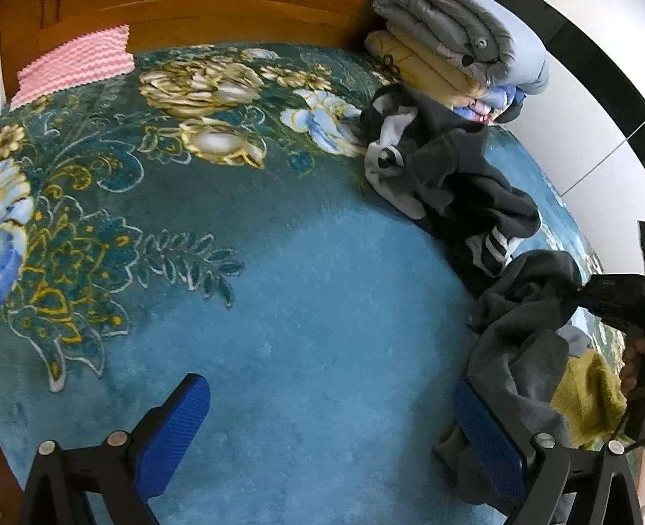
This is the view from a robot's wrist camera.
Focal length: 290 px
The image puts pixel 530,203 at a depth of 32.7 centimetres.
The vector from pixel 343,435 to pixel 501,430 has a length of 16.7 centimetres.
Between pixel 246,124 and pixel 225,66, the one closer to the camera is pixel 246,124.
